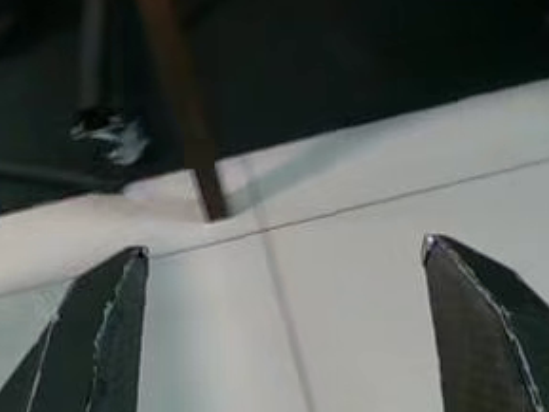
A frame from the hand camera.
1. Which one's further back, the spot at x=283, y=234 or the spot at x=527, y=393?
The spot at x=283, y=234, I'd say.
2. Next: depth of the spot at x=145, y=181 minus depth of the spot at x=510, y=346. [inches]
By about 46.7 inches.
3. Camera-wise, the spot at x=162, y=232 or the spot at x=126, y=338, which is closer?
The spot at x=126, y=338, it seems.
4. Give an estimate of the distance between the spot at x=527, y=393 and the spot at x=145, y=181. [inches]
It's about 47.8 inches.
